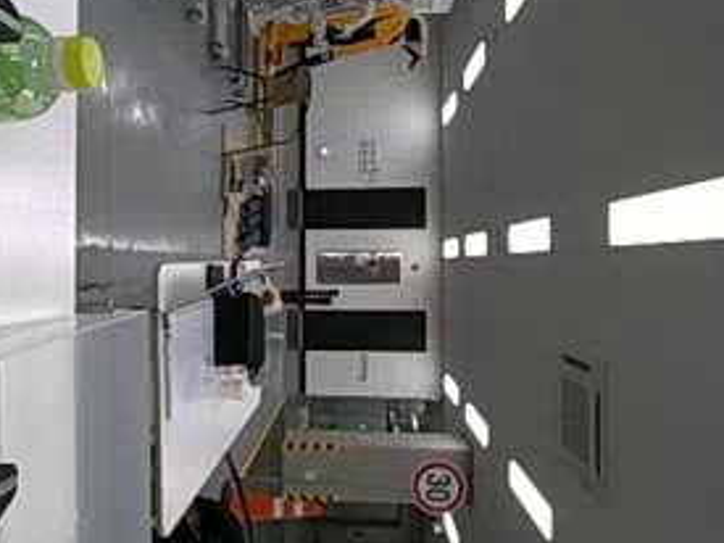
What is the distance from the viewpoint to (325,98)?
7.923 meters

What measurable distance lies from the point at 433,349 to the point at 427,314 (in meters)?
0.520

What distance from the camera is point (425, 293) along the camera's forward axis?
27.615ft

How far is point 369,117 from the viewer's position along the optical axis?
8130 mm

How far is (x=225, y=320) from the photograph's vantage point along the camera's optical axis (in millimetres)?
1468

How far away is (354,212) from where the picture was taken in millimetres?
8012

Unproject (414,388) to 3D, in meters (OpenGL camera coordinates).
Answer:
(0.741, -1.709, -8.539)

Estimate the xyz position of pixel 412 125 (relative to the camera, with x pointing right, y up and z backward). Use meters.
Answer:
(0.705, 2.132, -8.354)

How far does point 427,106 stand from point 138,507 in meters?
8.291

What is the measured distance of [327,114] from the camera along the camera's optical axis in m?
7.947

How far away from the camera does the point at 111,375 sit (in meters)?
0.539

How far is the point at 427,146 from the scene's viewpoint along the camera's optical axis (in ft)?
27.599

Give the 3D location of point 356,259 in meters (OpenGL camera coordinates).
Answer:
(-0.096, 0.173, -8.115)

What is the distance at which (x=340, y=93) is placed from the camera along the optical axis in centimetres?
797.0

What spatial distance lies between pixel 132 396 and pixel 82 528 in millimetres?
132

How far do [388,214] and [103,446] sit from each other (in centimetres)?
772.6
